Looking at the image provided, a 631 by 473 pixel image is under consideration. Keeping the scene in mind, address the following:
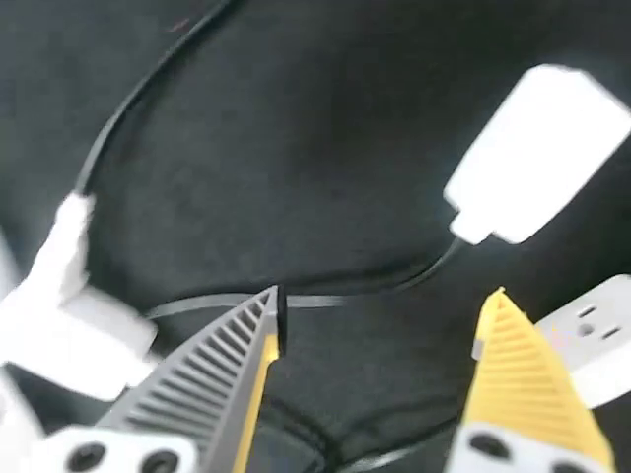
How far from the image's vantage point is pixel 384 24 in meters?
0.144

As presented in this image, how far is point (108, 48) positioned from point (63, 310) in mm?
90

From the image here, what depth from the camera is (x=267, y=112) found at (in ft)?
0.504

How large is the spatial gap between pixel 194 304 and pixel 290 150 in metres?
0.071

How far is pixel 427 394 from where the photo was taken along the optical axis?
184 mm

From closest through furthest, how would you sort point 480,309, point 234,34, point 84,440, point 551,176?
point 84,440
point 551,176
point 234,34
point 480,309

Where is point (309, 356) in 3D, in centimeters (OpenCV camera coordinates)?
(0.2, 5.1, 18.1)

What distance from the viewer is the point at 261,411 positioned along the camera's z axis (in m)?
0.189

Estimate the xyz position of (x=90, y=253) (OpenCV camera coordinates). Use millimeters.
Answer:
(-81, 9, 171)

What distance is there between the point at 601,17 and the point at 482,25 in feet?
0.123

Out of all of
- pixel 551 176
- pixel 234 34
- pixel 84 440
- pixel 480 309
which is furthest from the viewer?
pixel 480 309

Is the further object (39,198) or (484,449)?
(39,198)

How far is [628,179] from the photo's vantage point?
0.511 ft

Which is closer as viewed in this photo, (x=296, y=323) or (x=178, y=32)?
(x=178, y=32)

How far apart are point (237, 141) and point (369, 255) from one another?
0.208ft

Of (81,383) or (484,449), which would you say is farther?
(81,383)

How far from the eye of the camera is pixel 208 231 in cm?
16.7

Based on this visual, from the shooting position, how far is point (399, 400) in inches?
7.29

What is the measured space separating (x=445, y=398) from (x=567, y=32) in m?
0.141

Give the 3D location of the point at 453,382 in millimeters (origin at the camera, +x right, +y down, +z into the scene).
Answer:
(60, 61, 182)

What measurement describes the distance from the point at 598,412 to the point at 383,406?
0.088 metres

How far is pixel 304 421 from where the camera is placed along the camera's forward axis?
0.190m

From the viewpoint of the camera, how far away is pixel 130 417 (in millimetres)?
81
